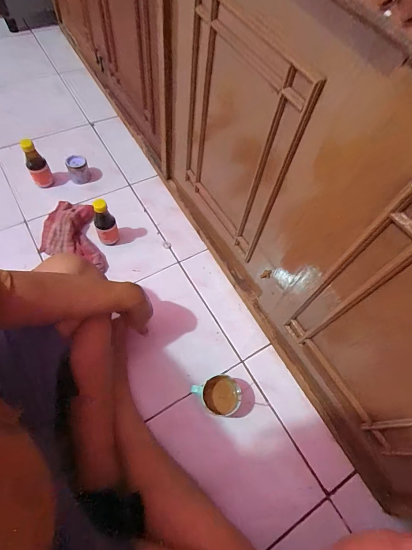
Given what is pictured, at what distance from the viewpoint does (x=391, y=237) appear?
1.177ft

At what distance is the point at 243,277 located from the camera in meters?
0.76

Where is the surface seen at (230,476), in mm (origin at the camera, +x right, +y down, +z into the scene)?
(47, 392, 616)

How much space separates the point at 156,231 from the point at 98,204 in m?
0.19

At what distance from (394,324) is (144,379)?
50.3cm

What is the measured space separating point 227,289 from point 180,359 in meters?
0.22

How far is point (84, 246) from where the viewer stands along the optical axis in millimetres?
840

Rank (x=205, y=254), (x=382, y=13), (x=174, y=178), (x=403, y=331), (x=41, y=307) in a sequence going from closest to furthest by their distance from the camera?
(x=382, y=13)
(x=403, y=331)
(x=41, y=307)
(x=205, y=254)
(x=174, y=178)

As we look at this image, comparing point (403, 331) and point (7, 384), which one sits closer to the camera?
point (403, 331)

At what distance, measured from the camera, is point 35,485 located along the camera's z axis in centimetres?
45.7

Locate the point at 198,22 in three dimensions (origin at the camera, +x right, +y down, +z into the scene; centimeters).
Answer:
(-1.2, -42.4, 53.1)

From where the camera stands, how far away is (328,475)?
2.119 feet

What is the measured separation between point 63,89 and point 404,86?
152.2 centimetres

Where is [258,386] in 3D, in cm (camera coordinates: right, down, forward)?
(11.7, 25.1, 71.0)

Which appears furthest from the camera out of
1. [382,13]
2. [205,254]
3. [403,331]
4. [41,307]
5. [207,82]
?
[205,254]

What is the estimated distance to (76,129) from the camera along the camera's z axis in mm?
1147

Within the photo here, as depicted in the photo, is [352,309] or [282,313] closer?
[352,309]

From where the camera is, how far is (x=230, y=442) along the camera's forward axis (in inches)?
25.57

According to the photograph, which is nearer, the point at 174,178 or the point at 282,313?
the point at 282,313

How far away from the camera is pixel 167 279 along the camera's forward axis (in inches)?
32.71

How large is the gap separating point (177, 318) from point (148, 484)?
0.36 metres

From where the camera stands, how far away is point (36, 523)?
0.43 meters

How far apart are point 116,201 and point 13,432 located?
67.5cm
